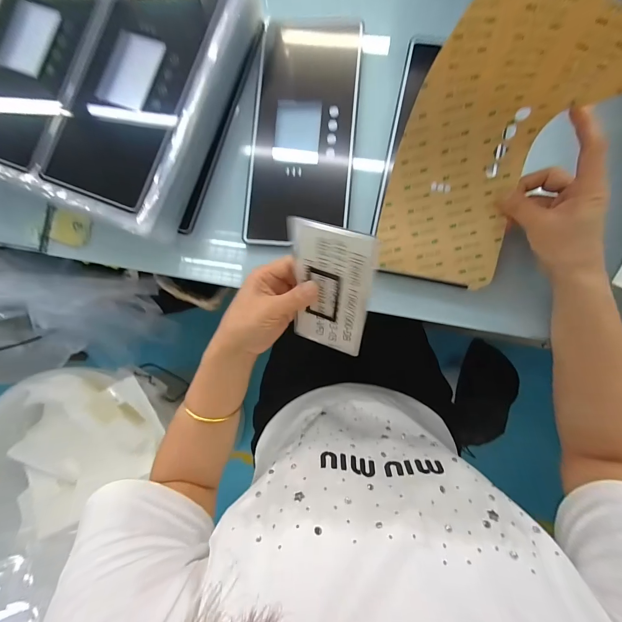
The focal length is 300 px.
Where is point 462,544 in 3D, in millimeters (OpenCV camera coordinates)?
(103, 158, 206)

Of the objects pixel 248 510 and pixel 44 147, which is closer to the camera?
pixel 248 510

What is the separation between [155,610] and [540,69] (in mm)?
464

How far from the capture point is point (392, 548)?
0.639 feet

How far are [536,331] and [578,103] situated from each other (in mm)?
220

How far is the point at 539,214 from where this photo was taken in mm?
285

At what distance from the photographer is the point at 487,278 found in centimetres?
32.4

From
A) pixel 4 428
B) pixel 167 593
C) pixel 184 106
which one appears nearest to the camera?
pixel 167 593

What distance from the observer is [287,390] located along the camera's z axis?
590mm

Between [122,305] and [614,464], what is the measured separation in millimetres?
689

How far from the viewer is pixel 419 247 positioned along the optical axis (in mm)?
334

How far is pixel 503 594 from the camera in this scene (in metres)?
0.184

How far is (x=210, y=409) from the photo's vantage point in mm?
328

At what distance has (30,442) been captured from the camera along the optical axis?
716mm

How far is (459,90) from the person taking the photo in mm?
267

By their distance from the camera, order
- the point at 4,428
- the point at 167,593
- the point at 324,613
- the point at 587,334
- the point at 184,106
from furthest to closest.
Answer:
the point at 4,428 → the point at 184,106 → the point at 587,334 → the point at 167,593 → the point at 324,613

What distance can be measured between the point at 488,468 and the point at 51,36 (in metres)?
1.088

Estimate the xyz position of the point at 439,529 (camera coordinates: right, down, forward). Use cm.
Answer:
(9.0, 15.2, 21.3)

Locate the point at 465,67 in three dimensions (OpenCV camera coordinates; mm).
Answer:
(126, -198, 248)

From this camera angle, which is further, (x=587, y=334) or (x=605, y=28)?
(x=587, y=334)

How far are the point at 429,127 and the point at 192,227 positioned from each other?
0.952 ft

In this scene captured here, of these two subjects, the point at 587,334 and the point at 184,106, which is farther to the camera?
the point at 184,106

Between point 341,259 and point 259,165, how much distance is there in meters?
0.199
